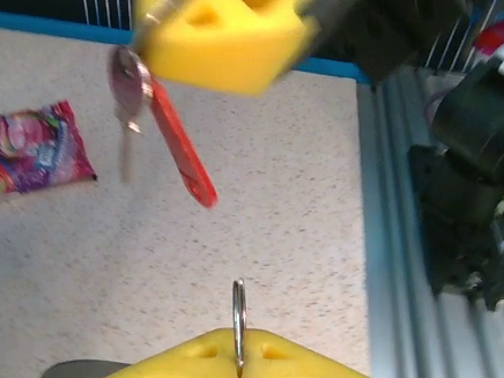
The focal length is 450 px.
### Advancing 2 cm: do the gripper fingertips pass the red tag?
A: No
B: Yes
A

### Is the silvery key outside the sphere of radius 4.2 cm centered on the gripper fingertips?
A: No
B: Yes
B

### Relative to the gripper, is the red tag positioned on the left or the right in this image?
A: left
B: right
A

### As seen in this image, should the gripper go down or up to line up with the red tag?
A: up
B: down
A

